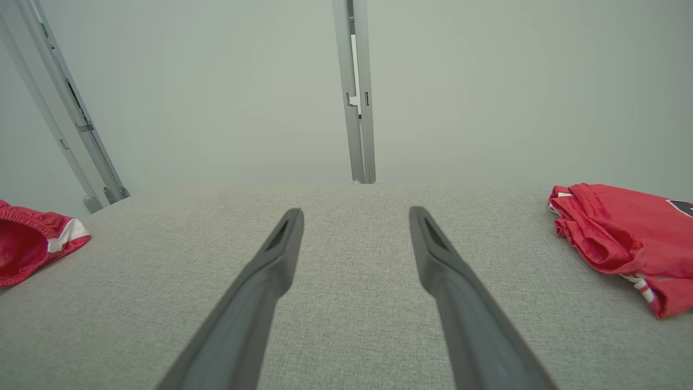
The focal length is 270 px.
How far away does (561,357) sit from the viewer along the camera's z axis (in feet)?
0.637

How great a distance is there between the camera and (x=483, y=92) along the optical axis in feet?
2.149

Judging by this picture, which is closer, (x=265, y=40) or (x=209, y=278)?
(x=209, y=278)

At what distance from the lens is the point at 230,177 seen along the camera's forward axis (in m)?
0.971

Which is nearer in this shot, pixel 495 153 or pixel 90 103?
pixel 495 153

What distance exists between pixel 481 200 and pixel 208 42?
0.838m

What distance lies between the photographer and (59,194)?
3.049 feet

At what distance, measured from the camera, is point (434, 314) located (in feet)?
0.777

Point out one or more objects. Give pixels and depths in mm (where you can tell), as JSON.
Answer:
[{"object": "jersey", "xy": [617, 233], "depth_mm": 263}, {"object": "shorts", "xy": [33, 244]}]

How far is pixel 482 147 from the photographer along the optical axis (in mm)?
714

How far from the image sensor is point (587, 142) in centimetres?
64.8

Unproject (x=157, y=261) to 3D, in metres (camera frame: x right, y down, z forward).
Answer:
(-0.251, 0.089, 0.352)

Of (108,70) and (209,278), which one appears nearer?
(209,278)

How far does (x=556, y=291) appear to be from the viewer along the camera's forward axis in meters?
0.245

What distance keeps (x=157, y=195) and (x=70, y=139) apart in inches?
28.95

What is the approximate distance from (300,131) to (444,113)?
1.375 ft

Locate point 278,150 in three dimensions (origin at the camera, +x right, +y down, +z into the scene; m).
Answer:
(-0.222, -0.142, 0.874)

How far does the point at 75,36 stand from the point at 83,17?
83 millimetres
